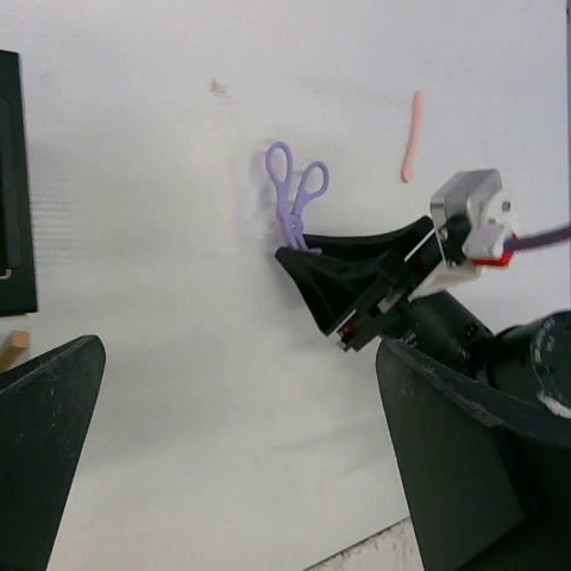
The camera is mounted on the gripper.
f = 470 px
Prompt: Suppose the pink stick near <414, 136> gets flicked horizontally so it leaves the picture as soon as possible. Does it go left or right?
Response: right

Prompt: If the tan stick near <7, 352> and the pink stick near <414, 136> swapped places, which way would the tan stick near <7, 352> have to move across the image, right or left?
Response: right

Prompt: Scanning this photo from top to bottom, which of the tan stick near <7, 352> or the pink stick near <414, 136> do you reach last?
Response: the tan stick

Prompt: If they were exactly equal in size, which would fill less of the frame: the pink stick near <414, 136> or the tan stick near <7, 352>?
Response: the pink stick

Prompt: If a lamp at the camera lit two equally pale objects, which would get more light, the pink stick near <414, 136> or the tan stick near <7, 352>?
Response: the tan stick

